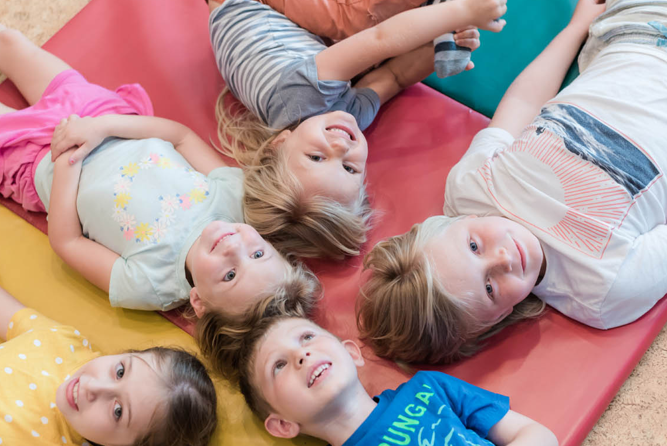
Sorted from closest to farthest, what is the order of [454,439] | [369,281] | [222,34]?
[454,439] → [369,281] → [222,34]

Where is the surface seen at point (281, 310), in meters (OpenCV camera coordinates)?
(-0.11, 0.18, 1.37)

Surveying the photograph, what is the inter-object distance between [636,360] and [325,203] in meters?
0.74

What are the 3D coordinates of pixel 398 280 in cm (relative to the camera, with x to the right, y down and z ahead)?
(13, 12, 134)

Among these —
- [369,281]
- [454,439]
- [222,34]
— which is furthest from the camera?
[222,34]

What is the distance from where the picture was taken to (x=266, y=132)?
164 cm

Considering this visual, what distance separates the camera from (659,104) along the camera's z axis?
1430mm

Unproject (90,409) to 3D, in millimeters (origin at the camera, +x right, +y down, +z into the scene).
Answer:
(-462, 354, 1252)

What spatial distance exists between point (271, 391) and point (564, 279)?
0.65m

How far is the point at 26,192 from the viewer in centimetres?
163

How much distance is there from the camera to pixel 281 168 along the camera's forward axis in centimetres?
150

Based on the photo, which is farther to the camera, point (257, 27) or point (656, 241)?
point (257, 27)

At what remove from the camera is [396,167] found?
1.69 metres

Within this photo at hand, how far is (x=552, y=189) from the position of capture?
1.40 m

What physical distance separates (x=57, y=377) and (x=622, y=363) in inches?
46.4

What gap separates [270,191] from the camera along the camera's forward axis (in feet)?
4.89

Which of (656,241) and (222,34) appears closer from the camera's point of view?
(656,241)

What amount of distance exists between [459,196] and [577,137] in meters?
0.28

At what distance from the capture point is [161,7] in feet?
6.25

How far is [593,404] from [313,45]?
1.07 m

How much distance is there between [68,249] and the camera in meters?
1.52

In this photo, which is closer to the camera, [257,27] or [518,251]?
[518,251]

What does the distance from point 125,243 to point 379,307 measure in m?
0.60
